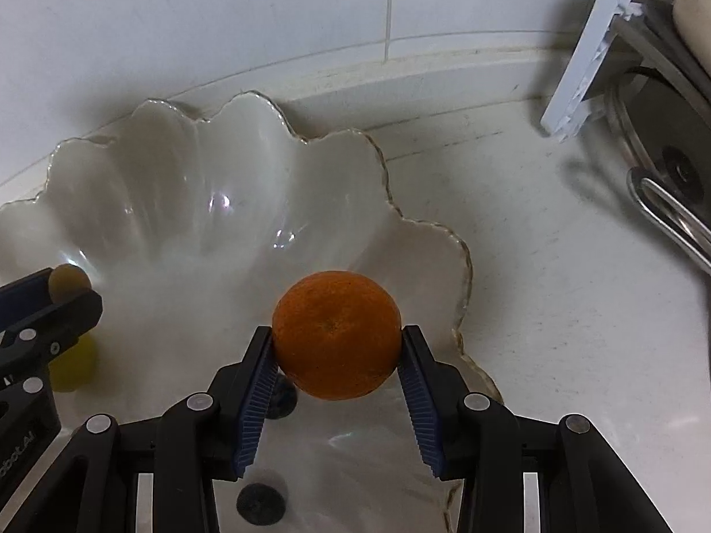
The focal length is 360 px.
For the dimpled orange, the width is 4.0 centimetres.
